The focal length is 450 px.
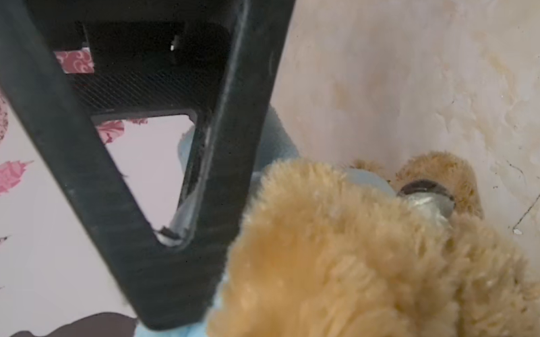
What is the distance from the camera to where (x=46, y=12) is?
0.093 meters

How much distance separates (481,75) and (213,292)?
0.321 meters

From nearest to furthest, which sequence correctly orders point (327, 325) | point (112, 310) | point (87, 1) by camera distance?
point (327, 325) → point (87, 1) → point (112, 310)

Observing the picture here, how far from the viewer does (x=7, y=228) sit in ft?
2.079

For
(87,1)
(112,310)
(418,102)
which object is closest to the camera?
(87,1)

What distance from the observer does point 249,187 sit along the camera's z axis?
101mm

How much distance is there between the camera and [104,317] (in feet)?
2.121

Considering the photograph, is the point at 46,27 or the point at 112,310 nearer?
the point at 46,27

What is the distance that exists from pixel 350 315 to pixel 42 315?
64.0cm

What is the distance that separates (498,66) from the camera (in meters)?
0.330

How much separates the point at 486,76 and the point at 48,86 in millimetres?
331

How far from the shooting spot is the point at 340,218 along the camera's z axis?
7.9 cm

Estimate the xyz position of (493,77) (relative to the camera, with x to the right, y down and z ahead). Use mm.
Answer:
(176, -67, 331)

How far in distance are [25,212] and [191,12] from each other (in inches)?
24.72

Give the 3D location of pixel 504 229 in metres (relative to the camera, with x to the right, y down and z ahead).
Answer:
(0.166, 0.040, 0.294)

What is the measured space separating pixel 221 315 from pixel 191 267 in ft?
0.071

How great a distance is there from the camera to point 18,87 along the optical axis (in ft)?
0.288

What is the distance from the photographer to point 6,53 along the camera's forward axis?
0.086 metres

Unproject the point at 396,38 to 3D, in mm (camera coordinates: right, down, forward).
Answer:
(133, -126, 454)

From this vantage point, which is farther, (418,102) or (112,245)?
(418,102)

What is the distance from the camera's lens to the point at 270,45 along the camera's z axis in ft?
0.328

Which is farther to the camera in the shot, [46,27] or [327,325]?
[46,27]
